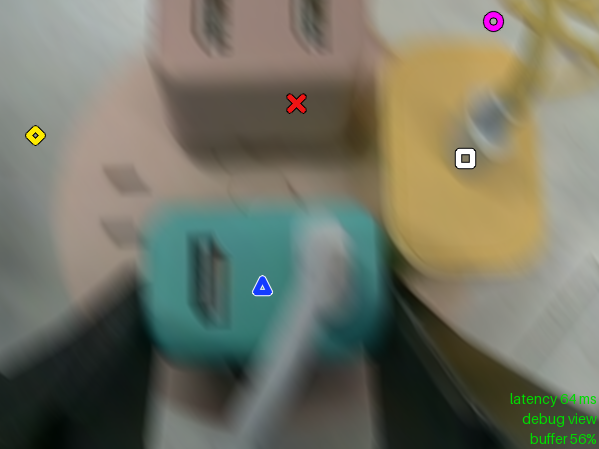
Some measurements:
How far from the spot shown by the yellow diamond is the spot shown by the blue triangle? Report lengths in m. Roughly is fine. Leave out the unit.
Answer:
0.12
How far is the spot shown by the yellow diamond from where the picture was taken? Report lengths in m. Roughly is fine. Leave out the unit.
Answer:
0.22
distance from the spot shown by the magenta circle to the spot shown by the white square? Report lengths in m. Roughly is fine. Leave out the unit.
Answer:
0.10
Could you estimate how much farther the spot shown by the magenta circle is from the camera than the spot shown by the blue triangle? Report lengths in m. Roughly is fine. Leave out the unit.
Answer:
0.08
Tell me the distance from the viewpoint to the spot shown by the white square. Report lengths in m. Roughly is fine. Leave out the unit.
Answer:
0.12
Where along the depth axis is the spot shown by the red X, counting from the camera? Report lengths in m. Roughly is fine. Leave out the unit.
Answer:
0.14
